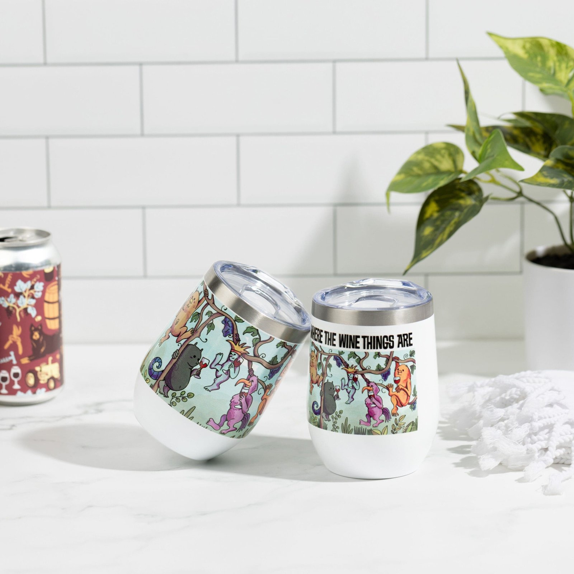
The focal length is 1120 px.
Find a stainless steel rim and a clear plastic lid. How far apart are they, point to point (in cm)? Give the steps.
Stainless steel rim: pixel (372, 315), depth ≈ 65.2 cm
Clear plastic lid: pixel (373, 302), depth ≈ 71.1 cm
Offset in the image plane ≈ 0.9 cm
Depth offset = 71.1 − 65.2 = 5.9 cm
Distance = √(offset in the image plane² + depth offset²) = √(0.9² + 5.9²) = 6.0 cm
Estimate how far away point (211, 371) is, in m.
0.671
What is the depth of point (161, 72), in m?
0.932
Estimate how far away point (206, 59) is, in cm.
93.0
